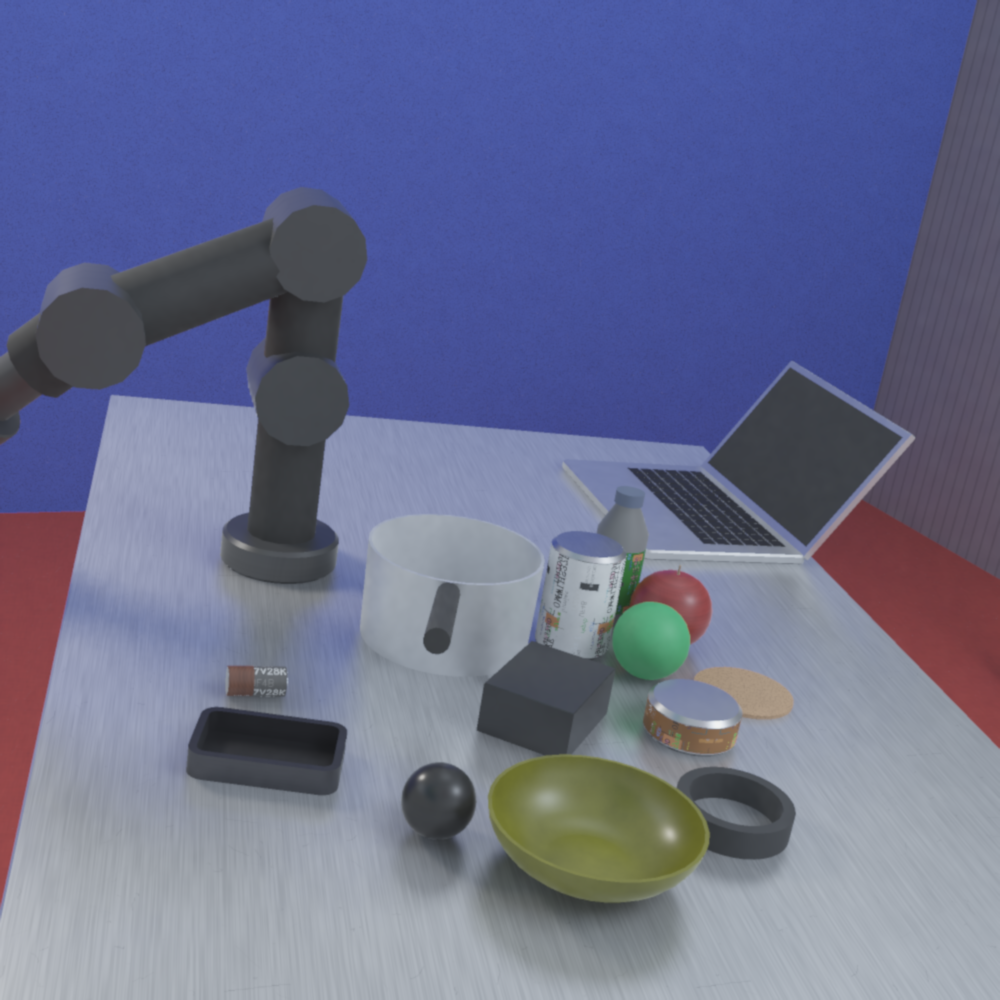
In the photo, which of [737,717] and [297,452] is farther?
[297,452]

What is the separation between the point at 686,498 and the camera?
1.843 metres

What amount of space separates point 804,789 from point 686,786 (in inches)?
5.26

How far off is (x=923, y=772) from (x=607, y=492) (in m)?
0.659

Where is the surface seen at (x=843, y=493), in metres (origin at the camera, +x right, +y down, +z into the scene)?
(0.421, -0.008, 1.719)

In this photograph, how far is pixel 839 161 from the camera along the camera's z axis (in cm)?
414.4

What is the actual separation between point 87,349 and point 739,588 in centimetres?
77.7

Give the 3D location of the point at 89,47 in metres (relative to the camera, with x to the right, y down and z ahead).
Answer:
(-0.922, -1.016, 3.148)

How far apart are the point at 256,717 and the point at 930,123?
3.684 m

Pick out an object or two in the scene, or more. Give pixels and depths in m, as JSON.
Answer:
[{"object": "laptop", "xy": [760, 478], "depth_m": 1.865}, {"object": "pot", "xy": [480, 607], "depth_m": 1.278}]

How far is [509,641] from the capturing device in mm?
1314

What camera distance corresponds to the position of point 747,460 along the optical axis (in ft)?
6.270

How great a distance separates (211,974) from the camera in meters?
0.875

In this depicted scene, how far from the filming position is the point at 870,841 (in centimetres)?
114.0

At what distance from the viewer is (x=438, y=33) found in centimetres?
348.0

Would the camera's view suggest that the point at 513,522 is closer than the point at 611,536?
No

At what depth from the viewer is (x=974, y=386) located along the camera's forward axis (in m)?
4.178

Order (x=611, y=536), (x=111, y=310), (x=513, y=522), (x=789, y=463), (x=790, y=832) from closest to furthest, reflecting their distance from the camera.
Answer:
(x=790, y=832) → (x=111, y=310) → (x=611, y=536) → (x=513, y=522) → (x=789, y=463)
